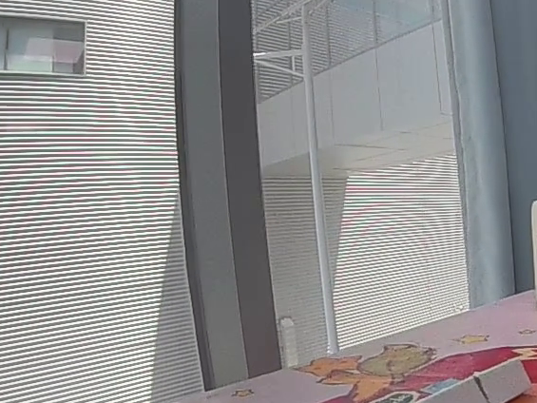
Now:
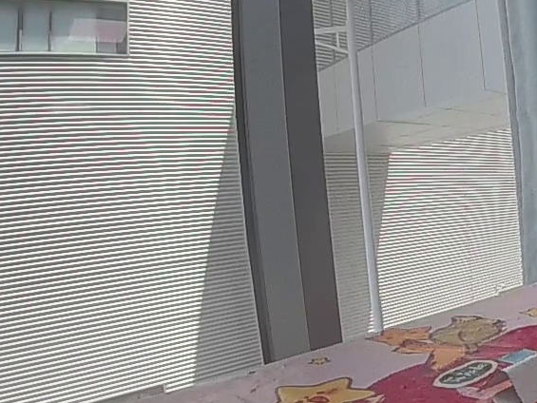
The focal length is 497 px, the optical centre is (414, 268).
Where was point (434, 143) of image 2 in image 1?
[391, 167]
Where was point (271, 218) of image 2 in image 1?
[212, 244]
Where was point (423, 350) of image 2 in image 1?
[348, 381]
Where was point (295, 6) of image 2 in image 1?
[236, 31]
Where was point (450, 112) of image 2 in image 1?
[397, 137]
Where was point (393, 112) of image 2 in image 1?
[338, 137]
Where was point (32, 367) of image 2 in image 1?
out of view
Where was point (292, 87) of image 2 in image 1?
[232, 113]
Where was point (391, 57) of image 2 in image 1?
[337, 82]
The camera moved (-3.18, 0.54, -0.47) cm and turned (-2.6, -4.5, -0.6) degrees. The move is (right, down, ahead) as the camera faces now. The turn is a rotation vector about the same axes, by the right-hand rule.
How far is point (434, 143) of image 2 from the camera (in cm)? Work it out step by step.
Same point in image 1: (391, 167)
Lens distortion: small
Without the rotation = (391, 167) rotated by (2.6, 4.5, 0.6) degrees = (431, 143)
Parallax in x = 431 − 434 = -3 px, too small to triangulate
Estimated depth ≈ 113.2 cm
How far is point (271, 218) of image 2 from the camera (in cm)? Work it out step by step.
Same point in image 1: (212, 244)
Lens distortion: too large to triangulate
Estimated depth ≈ 82.4 cm
